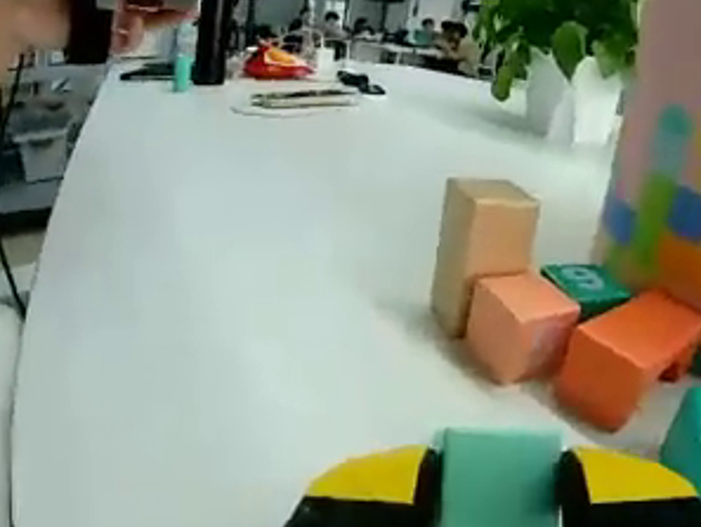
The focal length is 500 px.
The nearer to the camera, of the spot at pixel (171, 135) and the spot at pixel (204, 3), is the spot at pixel (171, 135).
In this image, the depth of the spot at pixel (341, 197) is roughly 36 centimetres.
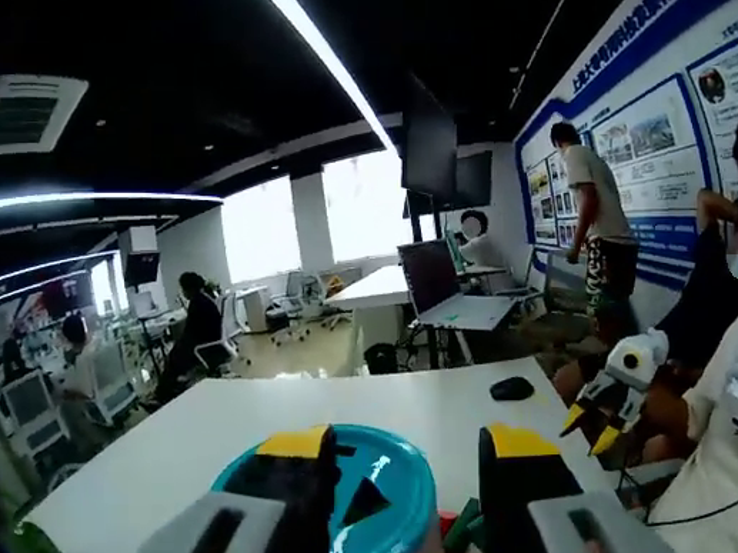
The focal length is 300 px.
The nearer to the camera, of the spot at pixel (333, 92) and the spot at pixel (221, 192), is the spot at pixel (333, 92).
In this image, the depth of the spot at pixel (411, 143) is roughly 73 centimetres.
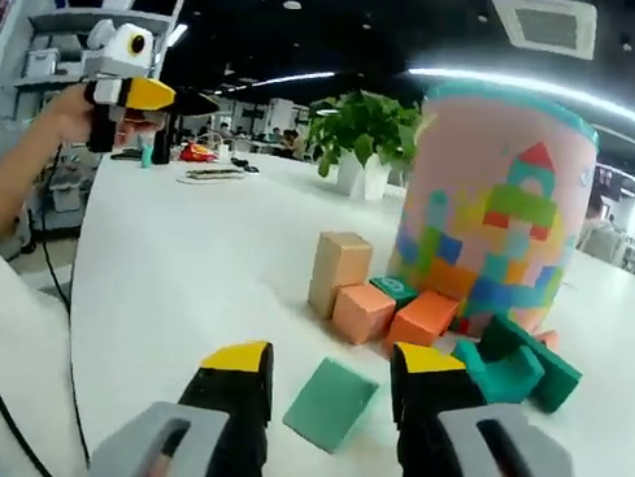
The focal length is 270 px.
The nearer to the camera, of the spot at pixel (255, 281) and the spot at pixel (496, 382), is the spot at pixel (496, 382).
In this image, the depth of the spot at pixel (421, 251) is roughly 22 centimetres.
